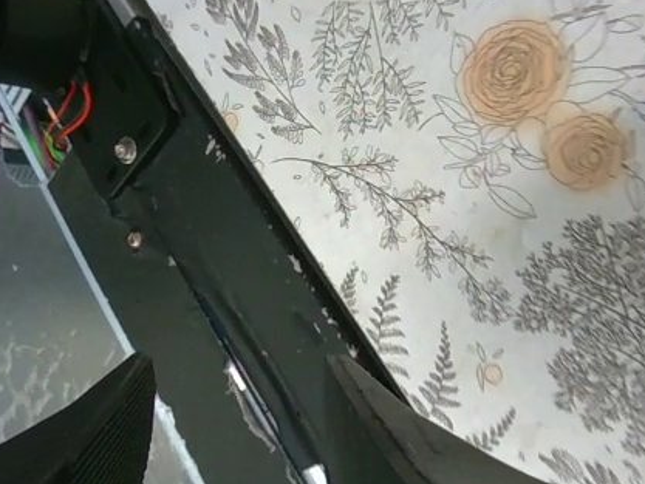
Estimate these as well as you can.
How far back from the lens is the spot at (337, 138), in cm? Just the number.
31.0
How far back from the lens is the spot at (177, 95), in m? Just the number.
0.360
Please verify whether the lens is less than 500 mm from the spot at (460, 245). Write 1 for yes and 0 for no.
1
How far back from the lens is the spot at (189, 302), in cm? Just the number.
35.5
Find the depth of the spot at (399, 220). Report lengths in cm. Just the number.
29.5
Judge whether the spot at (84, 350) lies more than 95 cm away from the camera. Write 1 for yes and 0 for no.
0
